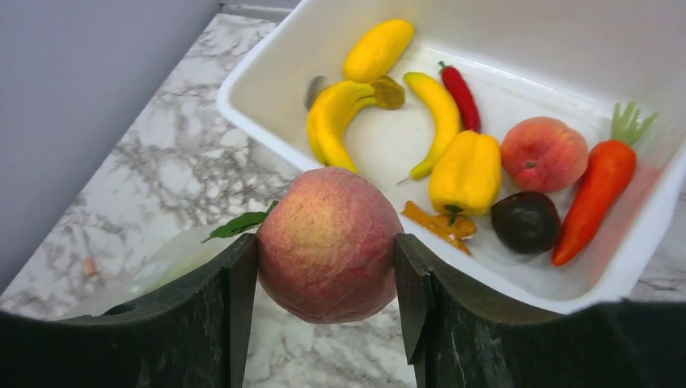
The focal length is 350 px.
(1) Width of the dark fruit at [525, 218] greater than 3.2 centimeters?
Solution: yes
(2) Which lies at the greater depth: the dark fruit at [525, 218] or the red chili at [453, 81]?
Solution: the red chili
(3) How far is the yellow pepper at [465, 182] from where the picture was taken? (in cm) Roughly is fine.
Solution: 35 centimeters
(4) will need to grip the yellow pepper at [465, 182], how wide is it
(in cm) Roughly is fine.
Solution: 7 centimeters
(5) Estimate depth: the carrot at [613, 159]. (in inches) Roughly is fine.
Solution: 13 inches
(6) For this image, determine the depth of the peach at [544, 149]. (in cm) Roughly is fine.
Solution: 33 centimeters
